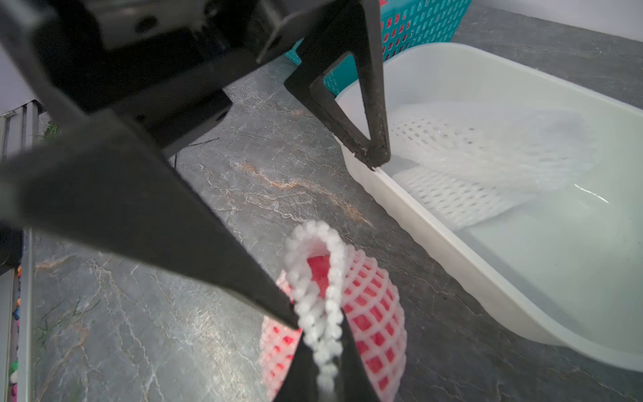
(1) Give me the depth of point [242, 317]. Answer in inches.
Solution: 7.4 inches
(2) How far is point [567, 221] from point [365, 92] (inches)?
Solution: 8.1 inches
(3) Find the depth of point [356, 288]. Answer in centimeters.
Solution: 9.8 centimeters
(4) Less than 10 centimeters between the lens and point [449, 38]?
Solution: no
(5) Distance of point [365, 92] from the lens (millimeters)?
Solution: 106 millimeters
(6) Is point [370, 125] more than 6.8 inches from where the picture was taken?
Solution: no
